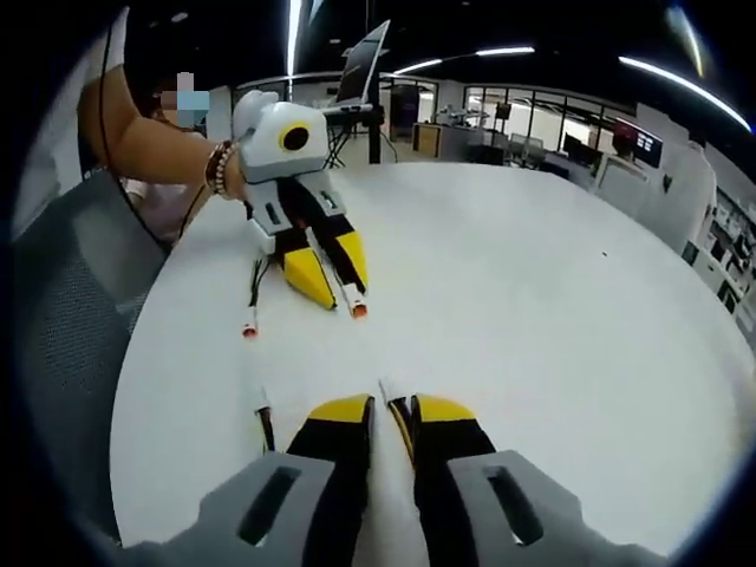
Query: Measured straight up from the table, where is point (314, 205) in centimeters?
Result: 5.3 centimetres
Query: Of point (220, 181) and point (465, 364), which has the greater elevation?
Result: Point (220, 181)
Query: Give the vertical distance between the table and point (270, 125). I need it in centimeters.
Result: 12.9 centimetres
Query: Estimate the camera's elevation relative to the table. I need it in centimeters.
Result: 12.9 centimetres
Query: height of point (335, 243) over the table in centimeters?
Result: 3.2 centimetres
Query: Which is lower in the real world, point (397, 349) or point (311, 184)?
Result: Point (397, 349)
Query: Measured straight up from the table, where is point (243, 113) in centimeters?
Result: 14.6 centimetres
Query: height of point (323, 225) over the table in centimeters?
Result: 4.0 centimetres
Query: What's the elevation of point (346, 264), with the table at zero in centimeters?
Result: 2.0 centimetres
